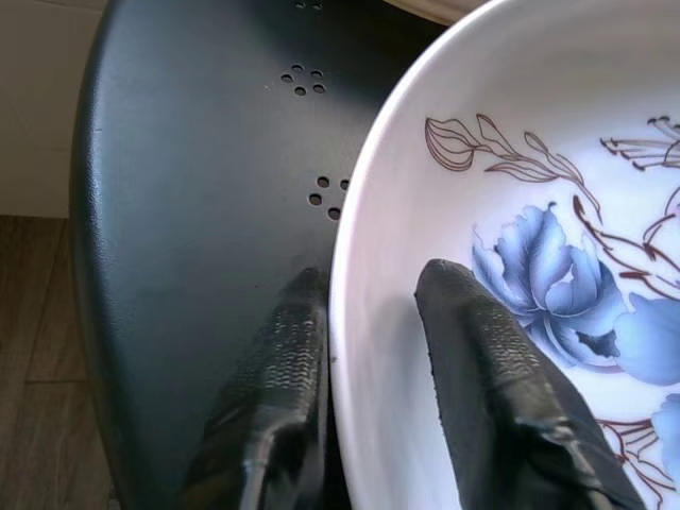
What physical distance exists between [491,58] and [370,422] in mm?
96

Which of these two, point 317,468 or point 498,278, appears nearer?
point 317,468

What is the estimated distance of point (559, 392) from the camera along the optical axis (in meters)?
0.060

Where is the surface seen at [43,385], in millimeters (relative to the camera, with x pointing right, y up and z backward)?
(-458, -208, -658)

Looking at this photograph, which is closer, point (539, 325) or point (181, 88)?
point (539, 325)

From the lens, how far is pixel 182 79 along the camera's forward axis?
14.5cm

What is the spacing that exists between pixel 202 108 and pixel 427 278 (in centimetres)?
9.5

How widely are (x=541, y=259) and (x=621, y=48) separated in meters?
0.066

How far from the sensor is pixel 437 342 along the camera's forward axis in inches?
3.28

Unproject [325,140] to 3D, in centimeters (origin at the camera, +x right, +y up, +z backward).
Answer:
(-0.5, 3.6, -14.3)

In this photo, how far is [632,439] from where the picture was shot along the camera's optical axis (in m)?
0.110

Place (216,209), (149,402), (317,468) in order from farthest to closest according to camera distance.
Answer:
(216,209) → (149,402) → (317,468)

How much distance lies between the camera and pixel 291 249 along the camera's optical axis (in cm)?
12.2

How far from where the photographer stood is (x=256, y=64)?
0.511 feet

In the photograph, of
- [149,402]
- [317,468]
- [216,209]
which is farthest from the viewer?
[216,209]

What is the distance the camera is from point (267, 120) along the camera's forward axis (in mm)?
144

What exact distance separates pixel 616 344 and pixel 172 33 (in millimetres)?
176

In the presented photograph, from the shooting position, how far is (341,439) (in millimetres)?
75

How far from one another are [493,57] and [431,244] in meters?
0.052

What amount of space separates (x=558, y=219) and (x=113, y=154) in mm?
133

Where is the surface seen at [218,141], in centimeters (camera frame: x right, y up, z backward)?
(-3.9, 3.4, -13.6)

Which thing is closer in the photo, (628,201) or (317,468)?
(317,468)

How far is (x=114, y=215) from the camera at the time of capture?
116mm
